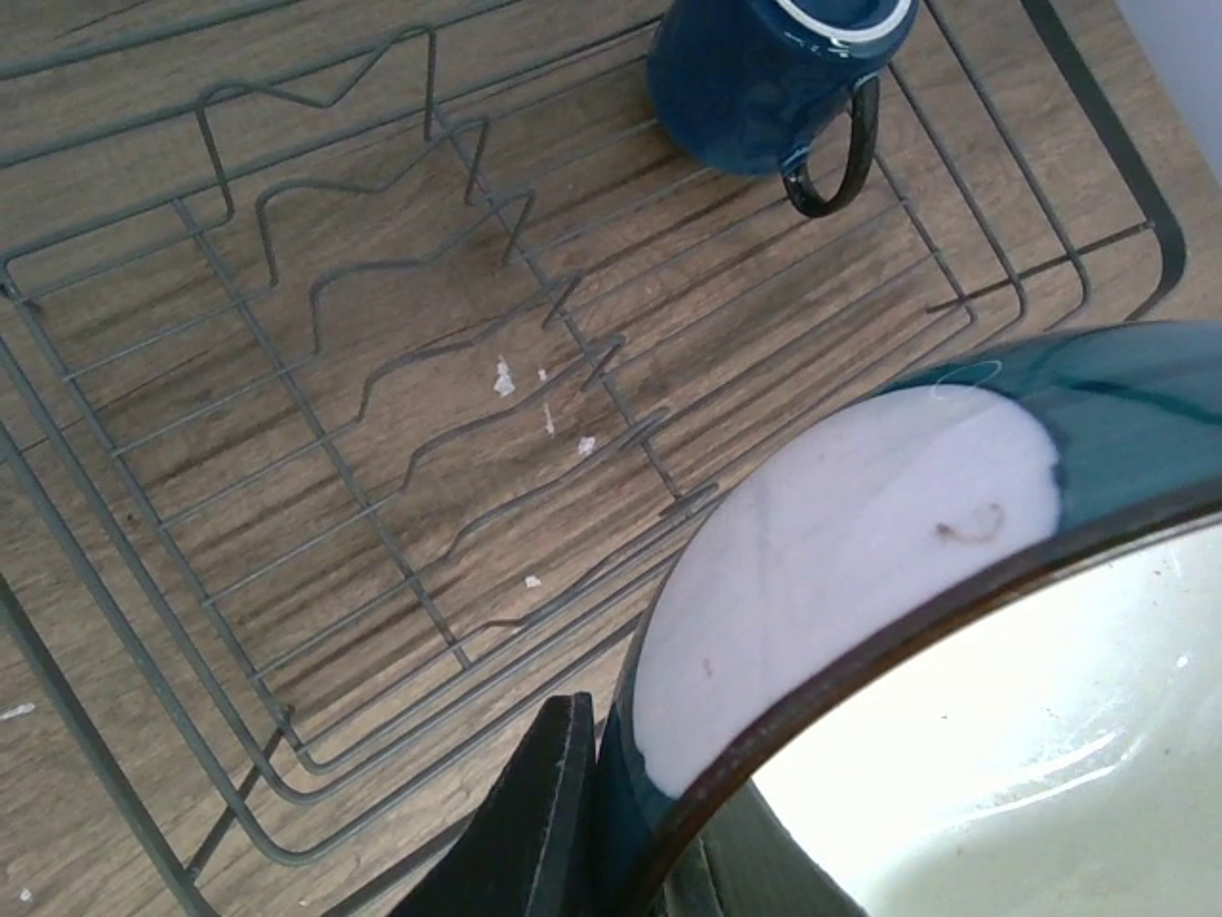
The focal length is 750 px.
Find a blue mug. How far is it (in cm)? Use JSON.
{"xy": [749, 75], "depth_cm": 29.0}
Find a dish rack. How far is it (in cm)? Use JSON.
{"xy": [396, 354], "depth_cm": 31.0}
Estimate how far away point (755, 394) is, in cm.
36.0
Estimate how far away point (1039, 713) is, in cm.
10.6
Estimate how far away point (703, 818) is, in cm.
6.2
